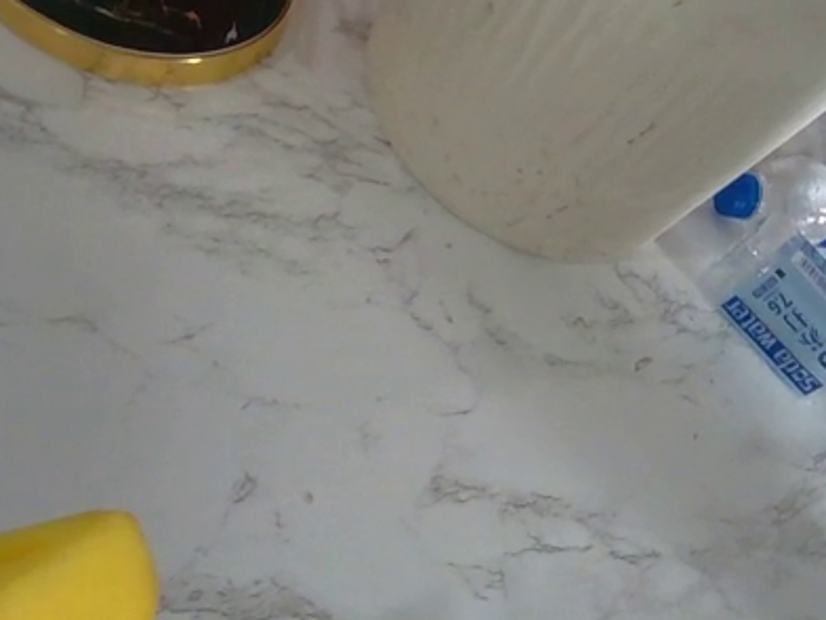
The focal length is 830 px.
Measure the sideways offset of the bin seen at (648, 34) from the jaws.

Right by 36 mm

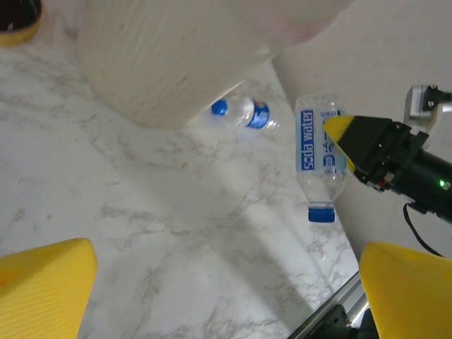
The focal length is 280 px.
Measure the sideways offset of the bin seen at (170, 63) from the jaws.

Left by 66 mm

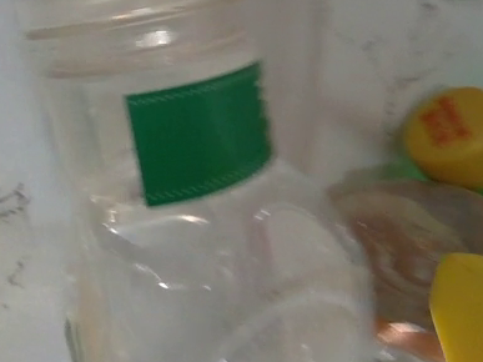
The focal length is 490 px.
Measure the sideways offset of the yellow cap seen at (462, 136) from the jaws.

Right by 71 mm

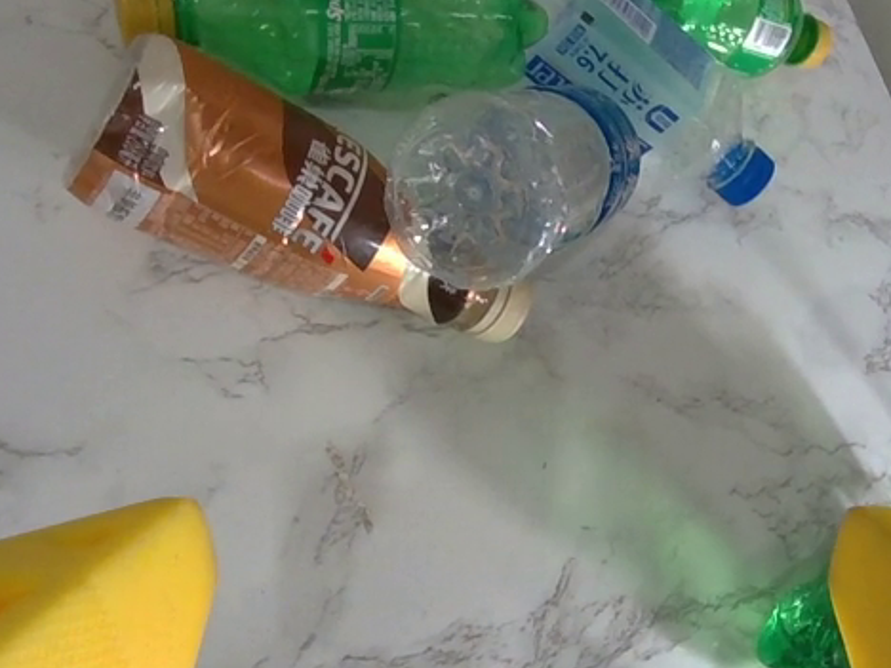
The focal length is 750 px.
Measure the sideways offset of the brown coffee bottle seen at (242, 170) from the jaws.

Left by 86 mm

